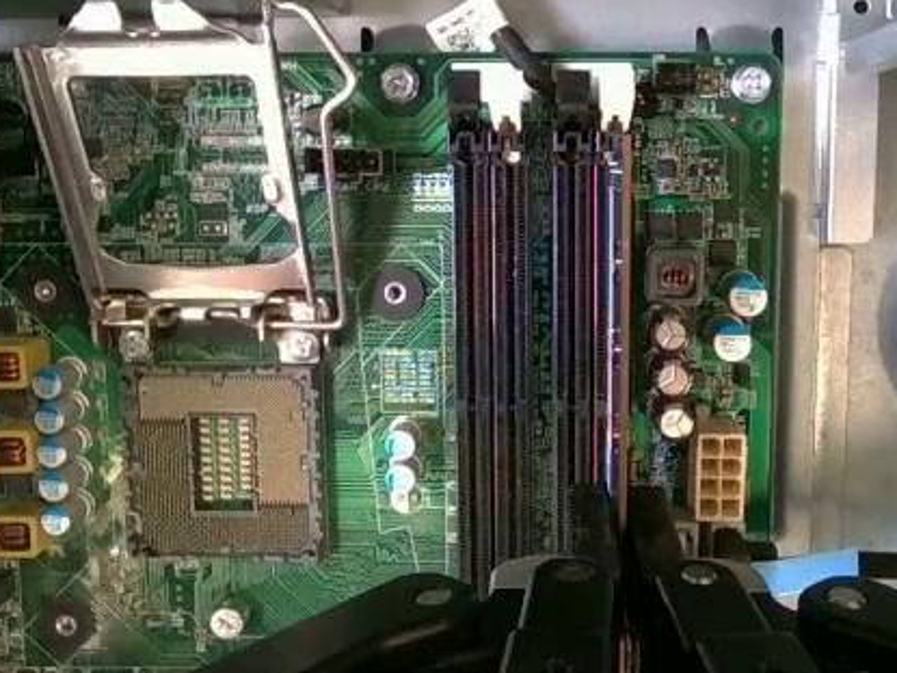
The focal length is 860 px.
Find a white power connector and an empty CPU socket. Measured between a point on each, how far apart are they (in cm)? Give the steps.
White power connector: at (720, 477), depth: about 17.2 cm
Empty CPU socket: at (223, 466), depth: about 18.4 cm
Offset across the image: about 10.5 cm
Depth offset = 18.4 - 17.2 = 1.2 cm
Total distance = sqrt(offset across the image^2 + depth offset^2) = sqrt(10.5^2 + 1.2^2) = 10.6 cm
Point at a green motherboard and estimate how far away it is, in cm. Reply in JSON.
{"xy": [409, 412], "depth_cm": 18.3}
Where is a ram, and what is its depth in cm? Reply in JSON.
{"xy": [617, 371], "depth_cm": 16.9}
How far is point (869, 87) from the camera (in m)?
0.180
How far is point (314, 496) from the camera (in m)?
0.183
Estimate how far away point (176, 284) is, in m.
0.174
